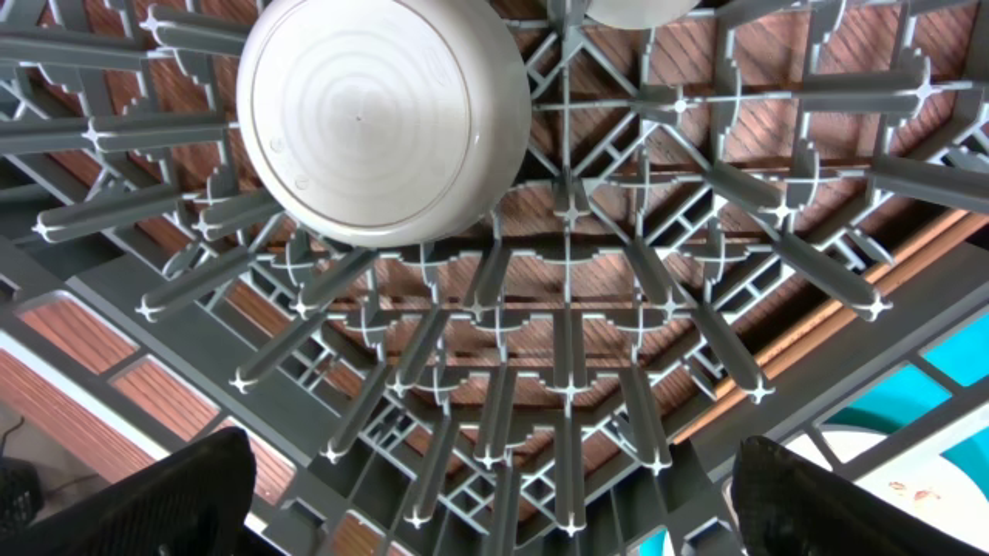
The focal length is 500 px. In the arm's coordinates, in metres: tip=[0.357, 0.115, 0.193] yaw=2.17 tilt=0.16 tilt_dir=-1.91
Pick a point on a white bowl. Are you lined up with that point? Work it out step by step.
White bowl: at (387, 107)
Spot straight below the gripper: (529, 230)
Offset right in the picture ≈ -0.048 m
Offset up in the picture ≈ 0.063 m
Picture right, in the arm's axes = (cos(yaw), sin(yaw)) = (cos(2.17), sin(2.17)) = (-0.564, 0.826)
Picture up, in the arm's axes = (-sin(yaw), cos(yaw)) = (-0.826, -0.564)
Move = offset right * picture right + offset up * picture up = -0.048 * (-0.564, 0.826) + 0.063 * (-0.826, -0.564) = (-0.025, -0.075) m
Target = tip + move = (0.357, 0.115) + (-0.025, -0.075) = (0.332, 0.040) m
Distance to move = sqrt((-0.025)^2 + (-0.075)^2) = 0.079 m
Lined up (within 0.02 m)? 0.079 >= 0.02, so no
